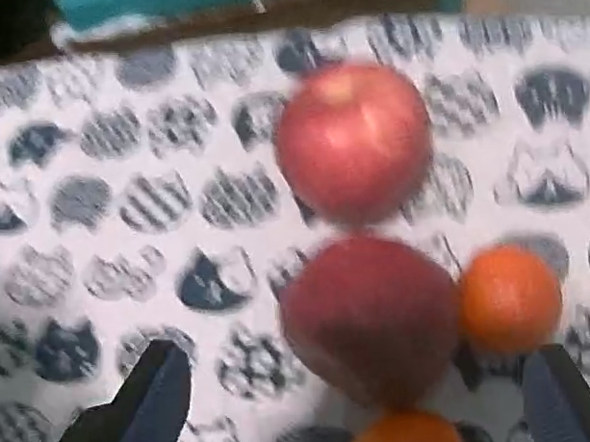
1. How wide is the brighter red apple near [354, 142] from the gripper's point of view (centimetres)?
About 7.0 cm.
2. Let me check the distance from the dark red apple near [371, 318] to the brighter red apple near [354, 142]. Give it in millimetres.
Just about 75 mm.
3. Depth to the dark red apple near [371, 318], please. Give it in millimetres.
It's roughly 206 mm from the lens.
